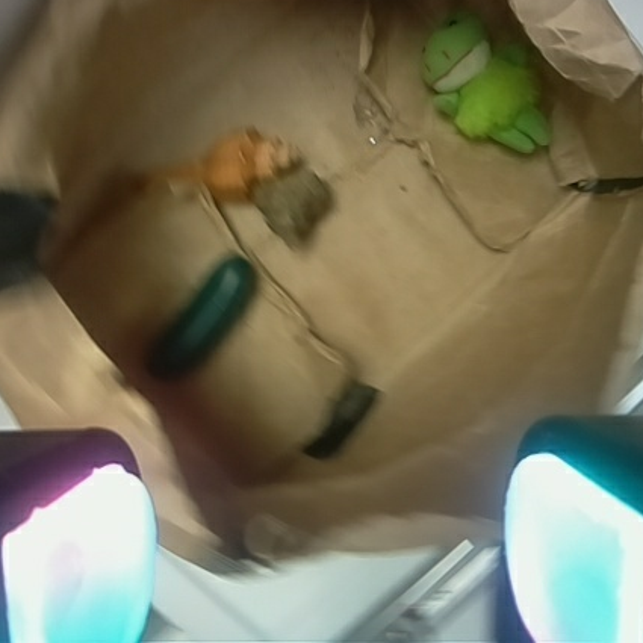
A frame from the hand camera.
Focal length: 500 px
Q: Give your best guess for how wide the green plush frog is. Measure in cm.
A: My estimate is 4.5 cm.
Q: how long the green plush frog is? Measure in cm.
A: I'd put the green plush frog at 7.8 cm.
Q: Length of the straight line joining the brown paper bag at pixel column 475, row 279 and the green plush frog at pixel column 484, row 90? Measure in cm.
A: Straight line: 9.5 cm.
